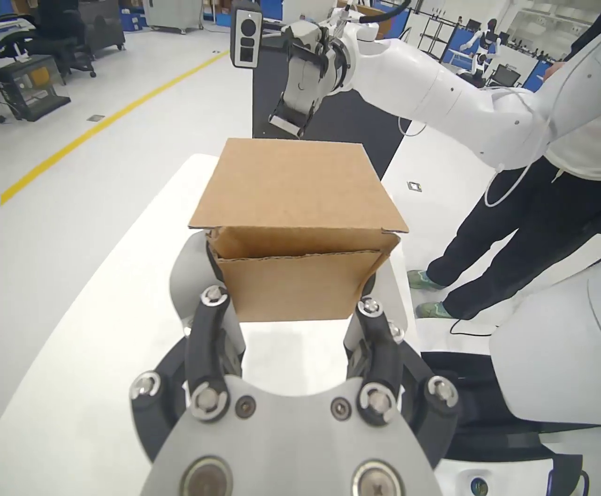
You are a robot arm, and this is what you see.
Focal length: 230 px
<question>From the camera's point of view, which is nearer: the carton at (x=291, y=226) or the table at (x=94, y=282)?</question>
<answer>Going with the carton.</answer>
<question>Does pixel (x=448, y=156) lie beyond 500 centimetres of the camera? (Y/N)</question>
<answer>N.</answer>
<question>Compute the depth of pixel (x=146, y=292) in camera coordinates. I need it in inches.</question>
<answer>15.2 inches, roughly.</answer>
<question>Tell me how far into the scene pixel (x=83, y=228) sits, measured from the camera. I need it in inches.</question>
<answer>Approximately 48.1 inches.</answer>
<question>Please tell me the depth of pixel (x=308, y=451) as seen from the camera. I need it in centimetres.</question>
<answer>That's 5.0 centimetres.</answer>
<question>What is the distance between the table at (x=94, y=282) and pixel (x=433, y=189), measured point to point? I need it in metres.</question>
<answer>Just about 2.331 metres.</answer>
